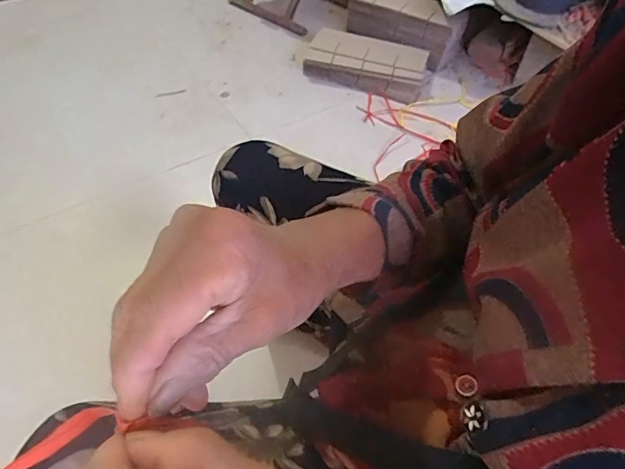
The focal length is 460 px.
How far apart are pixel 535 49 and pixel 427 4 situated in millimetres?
336

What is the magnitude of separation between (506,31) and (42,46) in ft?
4.764

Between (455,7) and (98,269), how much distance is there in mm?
1111

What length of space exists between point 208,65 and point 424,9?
0.659 meters

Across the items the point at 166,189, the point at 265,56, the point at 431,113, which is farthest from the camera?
the point at 265,56

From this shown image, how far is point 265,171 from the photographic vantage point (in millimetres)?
525

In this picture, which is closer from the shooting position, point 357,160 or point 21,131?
point 357,160

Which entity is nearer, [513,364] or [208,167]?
[513,364]

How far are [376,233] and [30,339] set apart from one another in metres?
0.822

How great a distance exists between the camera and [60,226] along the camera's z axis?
0.990m

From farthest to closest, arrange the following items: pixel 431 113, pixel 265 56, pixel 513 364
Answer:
pixel 265 56 > pixel 431 113 > pixel 513 364

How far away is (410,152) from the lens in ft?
3.942

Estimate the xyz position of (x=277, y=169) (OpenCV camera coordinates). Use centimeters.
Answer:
(-4.0, -7.3, 52.6)

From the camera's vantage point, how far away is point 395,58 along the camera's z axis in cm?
133.1

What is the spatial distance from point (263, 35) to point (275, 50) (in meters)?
0.107

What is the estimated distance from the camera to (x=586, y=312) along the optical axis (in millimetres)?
188

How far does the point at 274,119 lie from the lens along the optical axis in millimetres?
1263

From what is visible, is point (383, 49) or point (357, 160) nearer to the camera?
point (357, 160)

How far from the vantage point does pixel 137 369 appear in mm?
172

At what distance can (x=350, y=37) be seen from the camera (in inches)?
55.27

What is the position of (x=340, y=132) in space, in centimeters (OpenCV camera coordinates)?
(7.5, -27.5, 124.8)

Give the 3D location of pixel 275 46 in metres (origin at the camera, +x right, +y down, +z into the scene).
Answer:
(-0.116, -0.582, 1.440)

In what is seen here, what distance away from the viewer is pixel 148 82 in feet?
4.327
